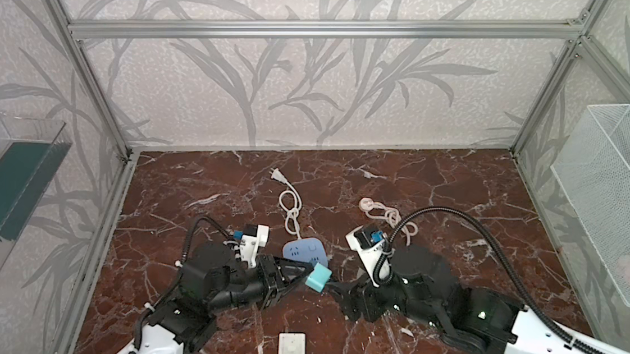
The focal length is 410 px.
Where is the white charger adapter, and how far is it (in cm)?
(292, 353), 83.5 cm
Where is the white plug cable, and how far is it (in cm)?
(290, 201), 111.5 cm
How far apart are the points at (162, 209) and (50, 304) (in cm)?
33.2
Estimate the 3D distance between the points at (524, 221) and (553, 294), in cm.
20.8
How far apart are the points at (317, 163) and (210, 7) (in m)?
0.504
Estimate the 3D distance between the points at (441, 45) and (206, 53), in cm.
58.7
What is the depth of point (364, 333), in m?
0.892
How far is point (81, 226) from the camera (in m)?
1.069
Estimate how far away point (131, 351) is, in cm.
52.1
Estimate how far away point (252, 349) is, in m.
0.868
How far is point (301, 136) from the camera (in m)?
1.252
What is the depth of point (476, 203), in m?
1.121
